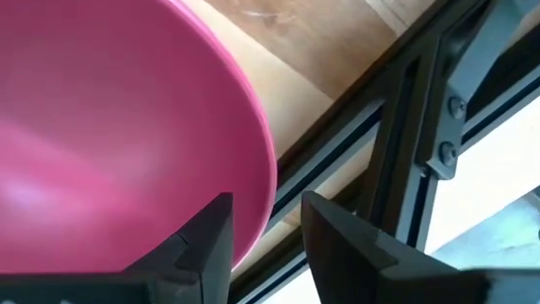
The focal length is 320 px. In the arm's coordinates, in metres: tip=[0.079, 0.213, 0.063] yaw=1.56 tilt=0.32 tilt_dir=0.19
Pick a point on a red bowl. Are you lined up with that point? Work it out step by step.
Red bowl: at (93, 125)
Spot straight below the gripper: (269, 191)
Error right in the image ~ -0.081 m
Error up in the image ~ -0.009 m (measured in the arm's xy plane; from this camera angle, the point appears above the landing spot)
Image right, in the arm's axes = (cos(yaw), sin(yaw)) = (cos(1.56), sin(1.56)) = (0.011, 1.000)
Image up, in the arm's axes = (-sin(yaw), cos(yaw)) = (-1.000, 0.011)
Move = error right * image right + error up * image up = -0.081 * (0.011, 1.000) + (-0.009) * (-1.000, 0.011) = (0.008, -0.081) m
Goal = tip + move = (0.079, 0.213) + (0.008, -0.081) = (0.087, 0.132) m
Distance to move = sqrt(0.008**2 + (-0.081)**2) = 0.081 m
Lined up (within 0.02 m)? 0.081 >= 0.02, so no
